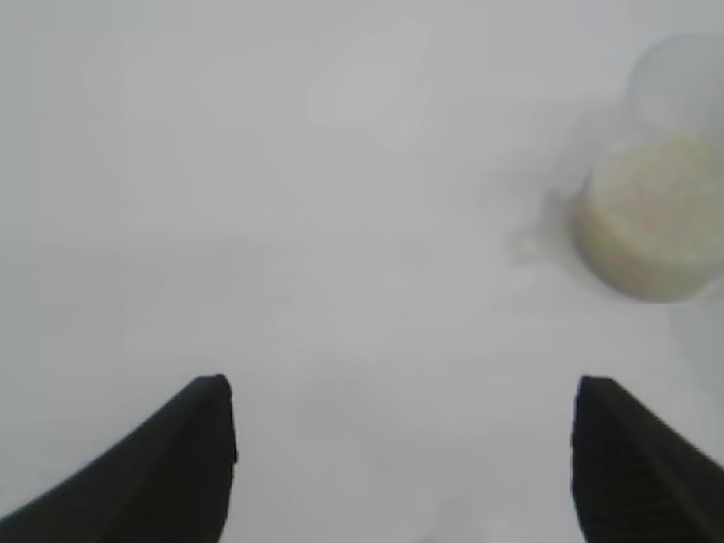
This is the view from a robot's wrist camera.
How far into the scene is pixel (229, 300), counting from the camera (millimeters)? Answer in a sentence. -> Looking through the camera, pixel (229, 300) is about 276 mm away.
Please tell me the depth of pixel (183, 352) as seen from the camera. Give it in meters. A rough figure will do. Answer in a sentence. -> Pixel (183, 352) has a depth from the camera of 0.26 m.
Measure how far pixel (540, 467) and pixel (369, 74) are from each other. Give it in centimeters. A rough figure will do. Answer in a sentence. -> A string stretched from pixel (540, 467) to pixel (369, 74) would measure 20 cm.
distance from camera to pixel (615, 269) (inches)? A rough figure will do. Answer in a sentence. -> In camera coordinates, pixel (615, 269) has a depth of 11 in.
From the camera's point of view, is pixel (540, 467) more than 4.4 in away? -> Yes.
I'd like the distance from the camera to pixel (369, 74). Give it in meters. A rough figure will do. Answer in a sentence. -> From the viewpoint of this photo, pixel (369, 74) is 0.35 m away.
